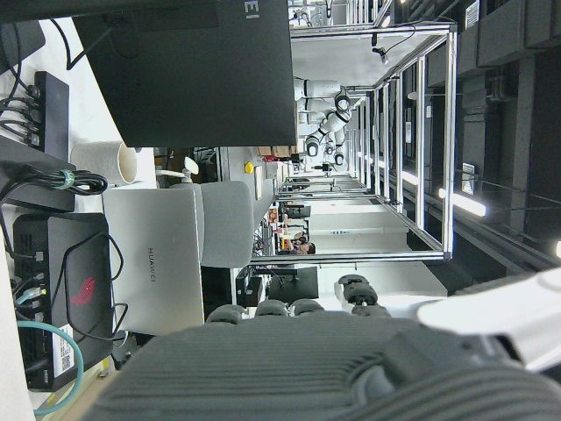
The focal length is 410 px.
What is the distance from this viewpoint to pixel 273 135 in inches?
28.53

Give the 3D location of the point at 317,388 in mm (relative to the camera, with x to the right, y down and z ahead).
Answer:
(7, 33, 77)

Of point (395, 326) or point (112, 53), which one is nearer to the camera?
point (395, 326)

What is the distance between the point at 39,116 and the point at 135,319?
440mm

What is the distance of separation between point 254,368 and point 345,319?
0.03m

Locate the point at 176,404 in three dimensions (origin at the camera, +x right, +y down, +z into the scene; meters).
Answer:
(-0.021, 0.038, 0.081)

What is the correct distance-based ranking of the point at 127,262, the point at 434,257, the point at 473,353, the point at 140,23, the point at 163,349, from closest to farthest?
the point at 473,353 → the point at 163,349 → the point at 140,23 → the point at 127,262 → the point at 434,257

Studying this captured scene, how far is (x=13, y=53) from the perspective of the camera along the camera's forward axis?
0.59 metres

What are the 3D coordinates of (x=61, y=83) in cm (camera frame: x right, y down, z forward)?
(-36.7, -21.6, 67.6)

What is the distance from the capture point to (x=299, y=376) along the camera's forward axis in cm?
8.2

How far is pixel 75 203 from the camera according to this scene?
2.397ft

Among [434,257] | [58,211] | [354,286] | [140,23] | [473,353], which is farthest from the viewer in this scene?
[434,257]

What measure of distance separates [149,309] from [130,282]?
0.07m

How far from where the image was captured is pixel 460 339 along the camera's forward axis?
81mm

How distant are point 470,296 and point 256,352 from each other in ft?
0.34

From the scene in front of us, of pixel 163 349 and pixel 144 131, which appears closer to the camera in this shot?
pixel 163 349

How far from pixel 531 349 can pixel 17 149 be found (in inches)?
24.84

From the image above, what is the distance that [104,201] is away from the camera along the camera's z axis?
2.682 feet

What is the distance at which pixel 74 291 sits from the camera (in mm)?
670

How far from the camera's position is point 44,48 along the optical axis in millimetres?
666

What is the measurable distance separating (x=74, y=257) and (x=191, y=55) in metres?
0.38

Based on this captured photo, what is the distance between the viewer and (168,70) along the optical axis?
643 mm
